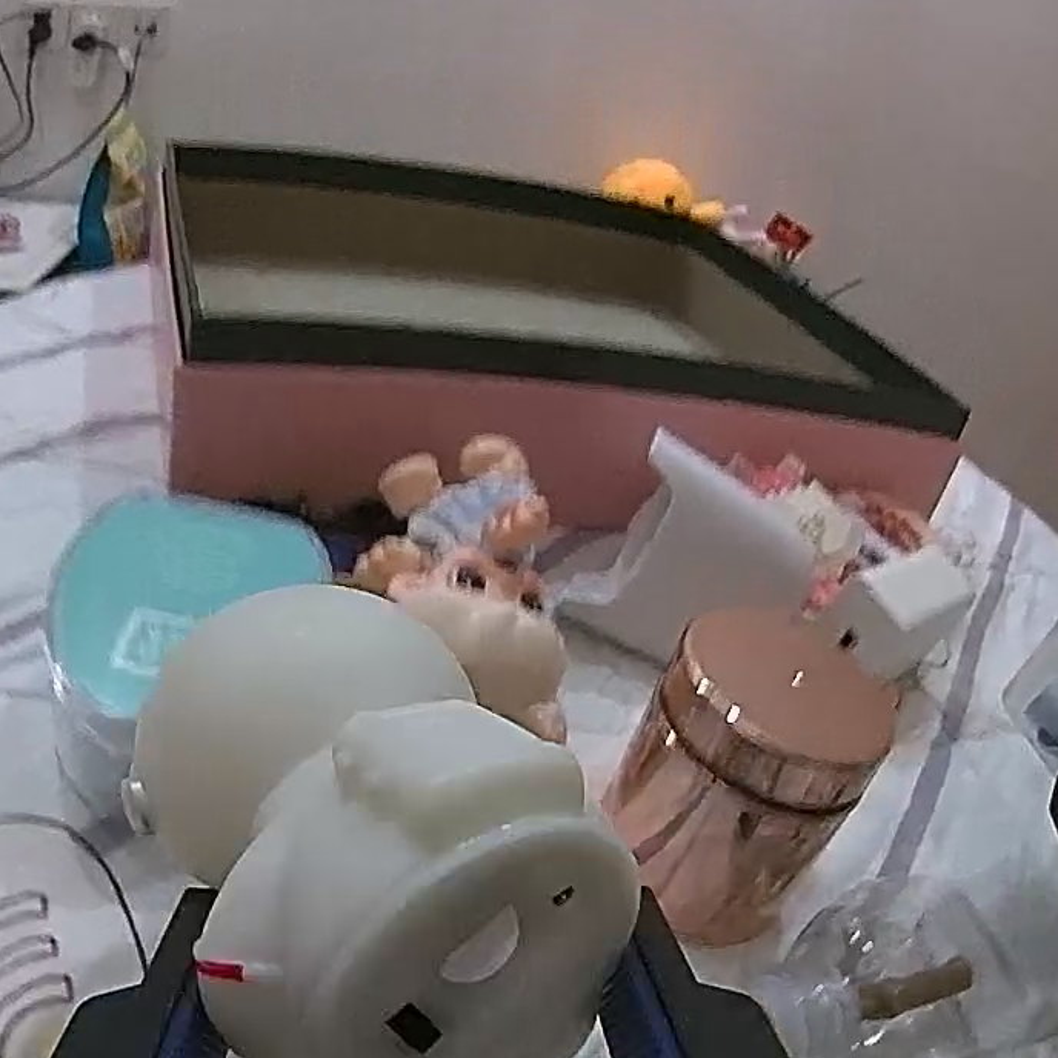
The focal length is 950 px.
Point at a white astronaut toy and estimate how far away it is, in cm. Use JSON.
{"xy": [417, 929], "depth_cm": 8.7}
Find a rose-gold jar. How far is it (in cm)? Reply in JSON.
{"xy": [758, 741], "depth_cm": 15.1}
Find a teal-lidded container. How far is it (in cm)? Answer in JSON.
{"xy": [143, 568], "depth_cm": 17.8}
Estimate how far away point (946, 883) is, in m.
0.198
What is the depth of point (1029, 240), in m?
1.337
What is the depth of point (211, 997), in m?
0.092
